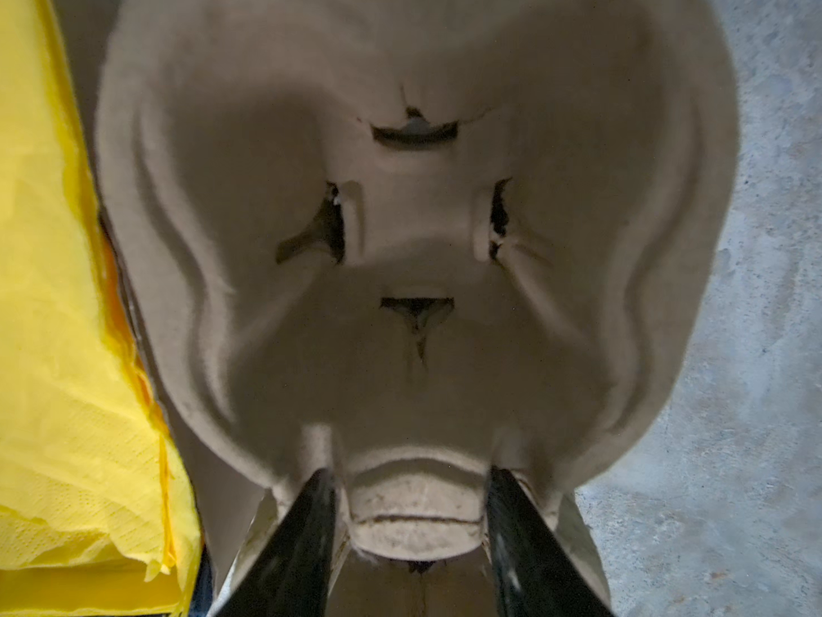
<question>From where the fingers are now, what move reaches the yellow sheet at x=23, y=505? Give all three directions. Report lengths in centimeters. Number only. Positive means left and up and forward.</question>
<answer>[+14.1, -4.5, +2.6]</answer>
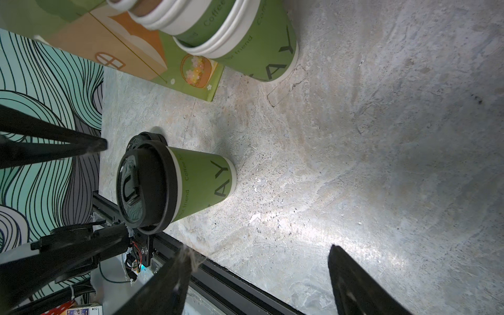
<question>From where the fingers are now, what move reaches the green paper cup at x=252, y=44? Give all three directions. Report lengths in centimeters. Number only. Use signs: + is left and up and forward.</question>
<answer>[+0.5, +9.9, +10.4]</answer>
